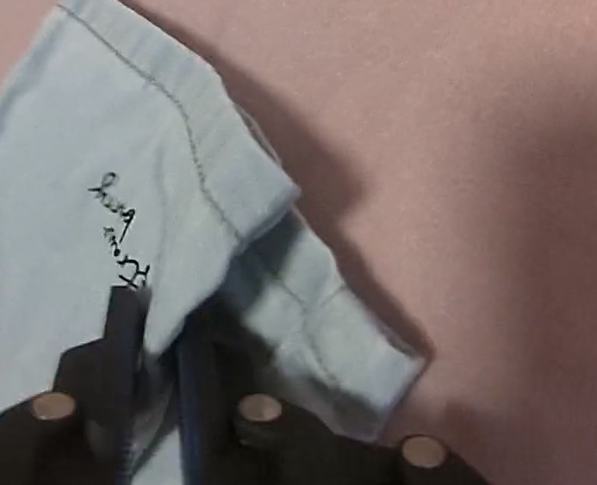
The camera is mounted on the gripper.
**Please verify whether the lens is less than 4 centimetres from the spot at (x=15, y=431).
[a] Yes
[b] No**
[b] No

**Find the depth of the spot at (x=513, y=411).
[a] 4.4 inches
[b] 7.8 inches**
[a] 4.4 inches

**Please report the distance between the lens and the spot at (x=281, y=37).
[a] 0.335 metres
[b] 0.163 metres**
[b] 0.163 metres

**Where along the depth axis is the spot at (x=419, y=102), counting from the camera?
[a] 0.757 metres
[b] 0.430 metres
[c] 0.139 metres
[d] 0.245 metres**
[c] 0.139 metres

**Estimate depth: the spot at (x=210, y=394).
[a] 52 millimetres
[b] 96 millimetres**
[b] 96 millimetres

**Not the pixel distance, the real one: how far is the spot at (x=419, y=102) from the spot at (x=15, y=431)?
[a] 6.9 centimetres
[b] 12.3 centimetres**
[b] 12.3 centimetres

